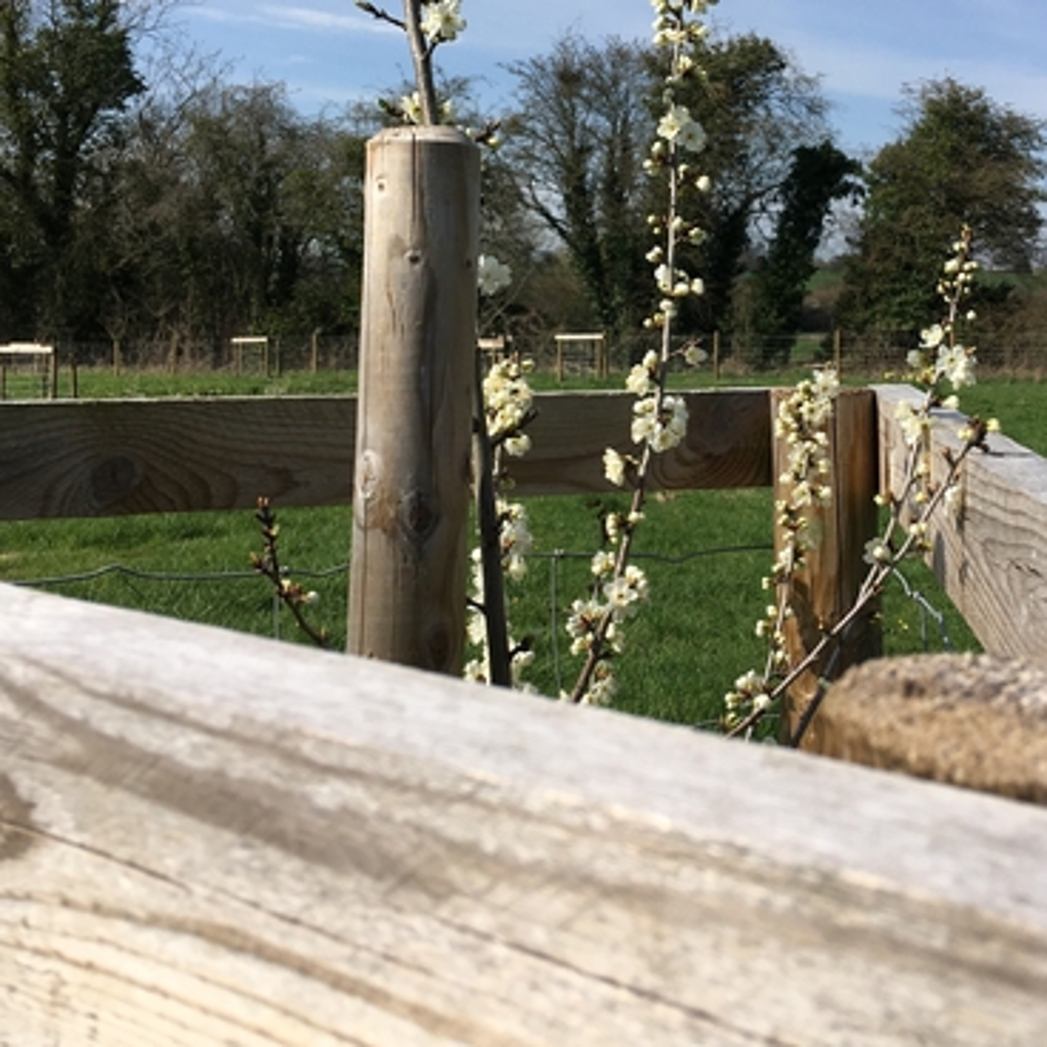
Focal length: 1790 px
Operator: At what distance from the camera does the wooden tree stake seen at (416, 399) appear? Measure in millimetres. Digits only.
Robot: 1154
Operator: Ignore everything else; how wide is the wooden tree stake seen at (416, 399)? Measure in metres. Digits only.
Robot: 0.070
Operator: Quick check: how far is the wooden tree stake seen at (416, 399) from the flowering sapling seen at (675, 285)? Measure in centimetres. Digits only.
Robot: 40.8
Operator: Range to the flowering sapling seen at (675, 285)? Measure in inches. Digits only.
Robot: 59.6
